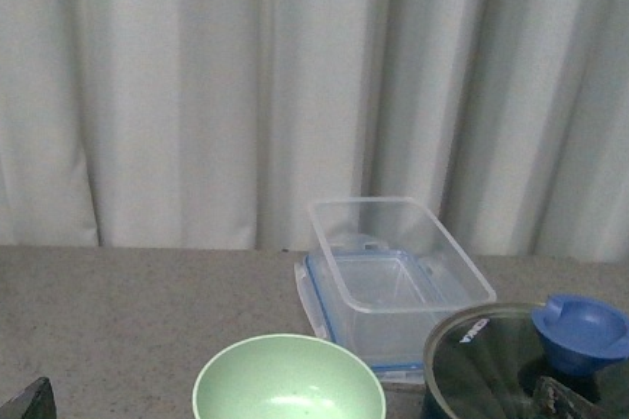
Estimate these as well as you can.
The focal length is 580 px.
Up-down offset from the TCP line to the green bowl @ <289, 406>, per the wrist camera, in cm?

Nudge it 25.8 cm down.

Find the depth of the green bowl @ <289, 406>. Measure in cm.

That's 45.8 cm.

I need to line up with the green bowl @ <289, 406>. How far sideways, in cm?

Roughly 3.4 cm to the right for the green bowl @ <289, 406>.

